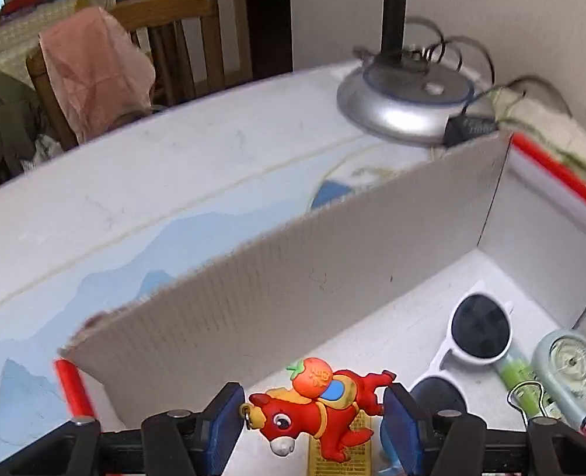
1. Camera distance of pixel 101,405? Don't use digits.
fifteen centimetres
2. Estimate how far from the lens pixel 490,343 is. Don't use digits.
twenty-three centimetres
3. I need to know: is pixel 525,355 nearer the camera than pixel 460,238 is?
yes
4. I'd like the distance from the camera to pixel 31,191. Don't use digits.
forty-one centimetres
